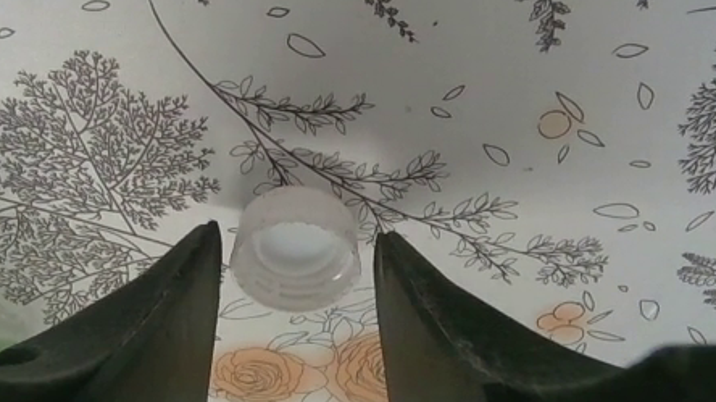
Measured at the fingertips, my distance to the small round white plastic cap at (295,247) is 0.5cm.
